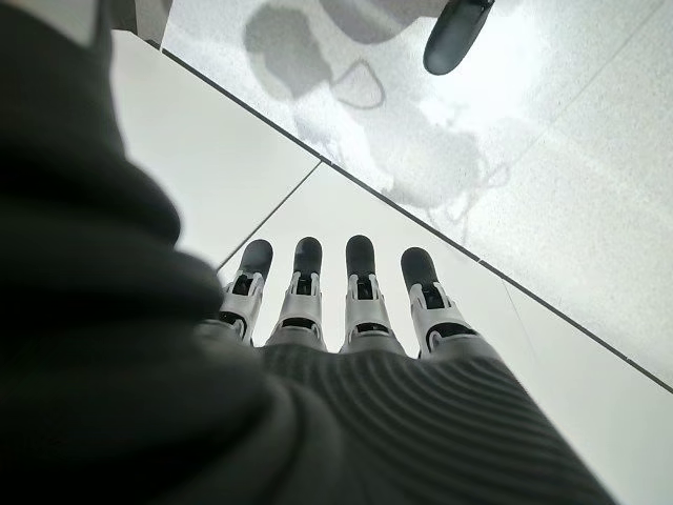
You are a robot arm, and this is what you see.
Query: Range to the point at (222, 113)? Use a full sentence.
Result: The point at (222, 113) sits 46.1 centimetres from the camera.
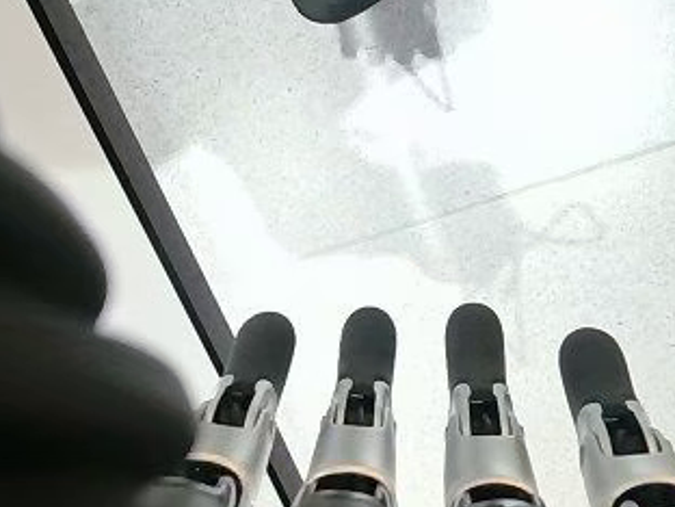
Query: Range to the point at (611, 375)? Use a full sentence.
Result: The point at (611, 375) sits 11.2 centimetres from the camera.
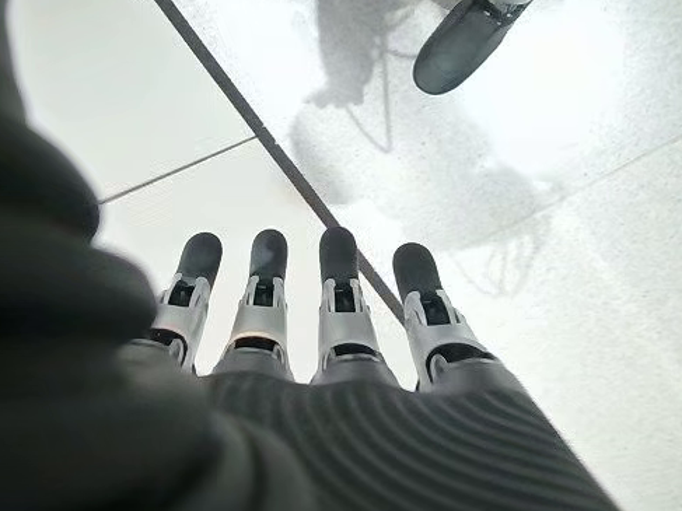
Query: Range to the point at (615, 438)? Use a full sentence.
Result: The point at (615, 438) sits 63.6 centimetres from the camera.
